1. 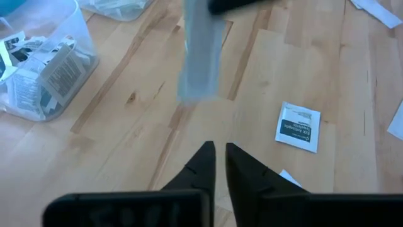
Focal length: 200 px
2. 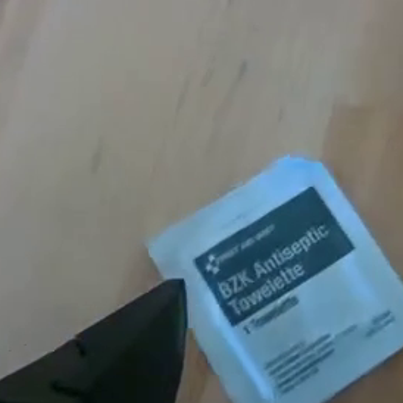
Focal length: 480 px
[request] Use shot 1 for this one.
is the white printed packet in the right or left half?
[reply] Right
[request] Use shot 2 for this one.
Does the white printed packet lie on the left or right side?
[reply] Right
